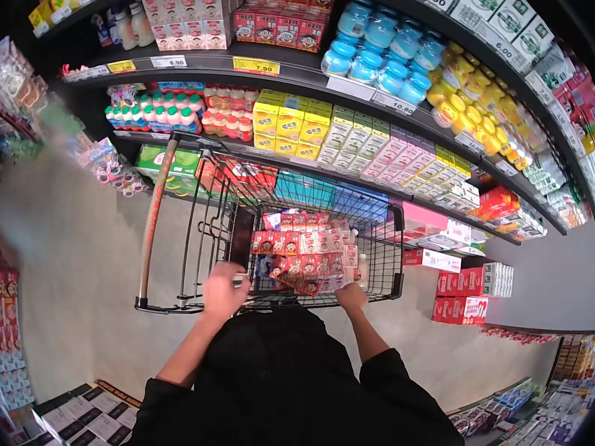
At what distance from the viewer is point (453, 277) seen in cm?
121.9

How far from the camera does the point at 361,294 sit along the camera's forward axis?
1.925 feet

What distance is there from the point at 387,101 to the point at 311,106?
21.6cm

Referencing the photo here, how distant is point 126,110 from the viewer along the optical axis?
55.1cm

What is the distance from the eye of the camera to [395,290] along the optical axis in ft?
2.165

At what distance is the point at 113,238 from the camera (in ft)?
3.637

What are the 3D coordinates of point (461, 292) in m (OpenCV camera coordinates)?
(1.016, 0.418, 1.092)

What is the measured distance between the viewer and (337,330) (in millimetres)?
1224

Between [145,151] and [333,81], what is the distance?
90.4cm

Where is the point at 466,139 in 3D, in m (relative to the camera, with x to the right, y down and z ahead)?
(0.387, -0.191, 0.389)

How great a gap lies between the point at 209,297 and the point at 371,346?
1.156 feet

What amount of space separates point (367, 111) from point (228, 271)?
437 mm

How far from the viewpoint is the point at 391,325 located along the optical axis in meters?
1.270

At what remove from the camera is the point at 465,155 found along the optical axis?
0.423 meters

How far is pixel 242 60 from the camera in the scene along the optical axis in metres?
0.346

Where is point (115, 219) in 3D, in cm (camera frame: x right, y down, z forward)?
(-117.4, -2.8, 114.1)
